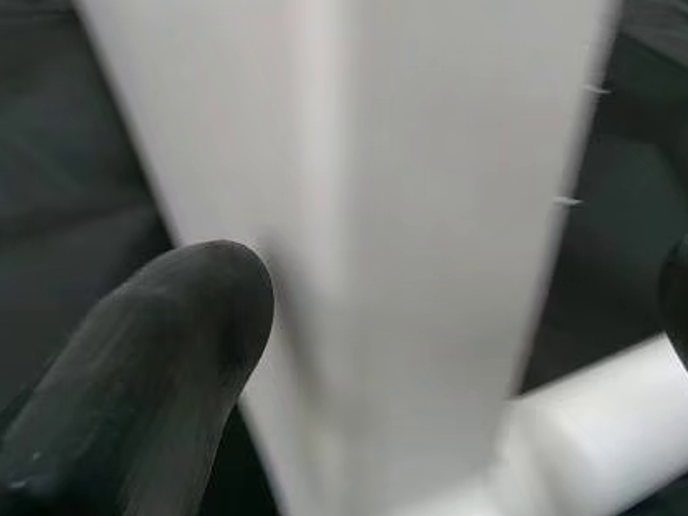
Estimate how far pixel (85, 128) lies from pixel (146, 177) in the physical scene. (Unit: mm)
59 millimetres

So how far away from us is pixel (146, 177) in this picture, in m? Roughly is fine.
0.30 metres

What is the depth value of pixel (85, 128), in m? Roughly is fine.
0.33 metres

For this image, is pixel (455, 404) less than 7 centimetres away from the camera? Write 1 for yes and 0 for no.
0

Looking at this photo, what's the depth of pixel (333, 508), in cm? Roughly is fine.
12 centimetres

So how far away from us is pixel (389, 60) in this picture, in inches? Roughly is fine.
3 inches

